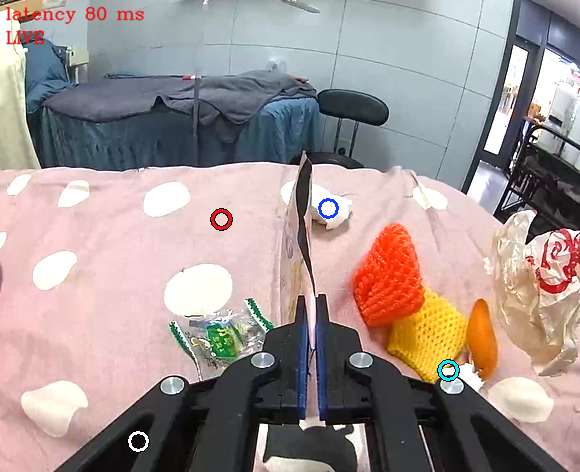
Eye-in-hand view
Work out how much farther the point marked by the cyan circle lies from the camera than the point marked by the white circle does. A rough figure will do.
approx. 15 centimeters
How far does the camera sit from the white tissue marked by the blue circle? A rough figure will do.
approx. 31 centimeters
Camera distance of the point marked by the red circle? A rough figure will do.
approx. 35 centimeters
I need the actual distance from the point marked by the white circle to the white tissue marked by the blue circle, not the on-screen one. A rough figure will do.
approx. 29 centimeters
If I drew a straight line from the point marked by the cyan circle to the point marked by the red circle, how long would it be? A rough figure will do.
approx. 30 centimeters
